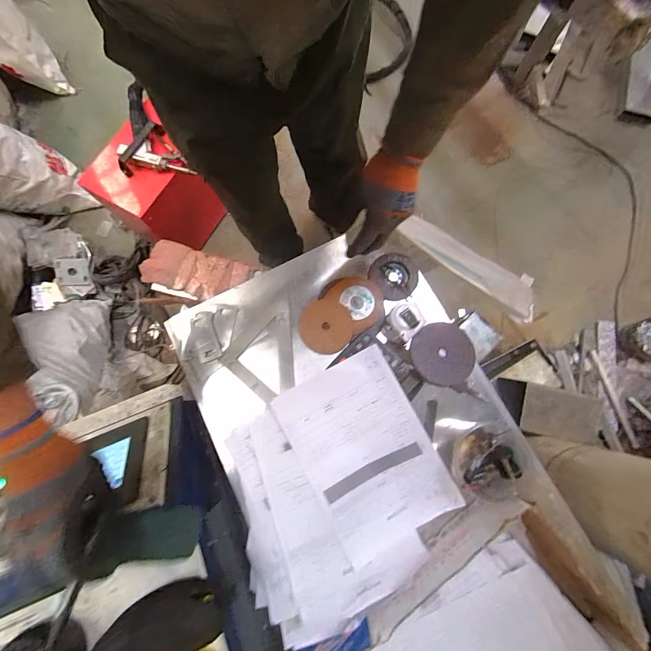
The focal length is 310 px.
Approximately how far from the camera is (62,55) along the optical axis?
143.2 centimetres

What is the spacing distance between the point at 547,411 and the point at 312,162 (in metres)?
0.96

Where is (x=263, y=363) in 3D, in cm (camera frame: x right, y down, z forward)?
(-11.5, 7.1, 57.8)

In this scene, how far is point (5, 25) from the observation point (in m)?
1.21

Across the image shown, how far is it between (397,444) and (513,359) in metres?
0.83

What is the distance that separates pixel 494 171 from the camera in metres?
1.42

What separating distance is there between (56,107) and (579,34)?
2353 millimetres

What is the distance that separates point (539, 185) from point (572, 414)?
1080 millimetres

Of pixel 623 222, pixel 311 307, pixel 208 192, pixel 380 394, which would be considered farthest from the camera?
pixel 623 222

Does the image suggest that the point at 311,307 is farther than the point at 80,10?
No

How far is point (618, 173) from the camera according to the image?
1363mm

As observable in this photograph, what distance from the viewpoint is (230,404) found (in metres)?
0.58

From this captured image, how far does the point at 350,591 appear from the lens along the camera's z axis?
46.7 centimetres

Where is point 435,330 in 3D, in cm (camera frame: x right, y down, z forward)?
(21.5, 0.9, 60.8)

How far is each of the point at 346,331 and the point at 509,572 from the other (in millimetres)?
436

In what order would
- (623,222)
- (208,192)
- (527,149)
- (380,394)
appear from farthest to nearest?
(527,149) > (623,222) > (208,192) > (380,394)

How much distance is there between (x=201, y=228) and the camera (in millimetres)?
1160

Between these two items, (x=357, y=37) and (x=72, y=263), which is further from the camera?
(x=72, y=263)

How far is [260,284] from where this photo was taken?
0.62 metres

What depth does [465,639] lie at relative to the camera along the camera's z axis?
1.423 ft

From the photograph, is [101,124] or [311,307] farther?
[101,124]

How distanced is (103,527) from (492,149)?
5.476 ft

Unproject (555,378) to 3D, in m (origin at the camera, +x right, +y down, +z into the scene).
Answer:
(0.720, 0.166, 0.975)
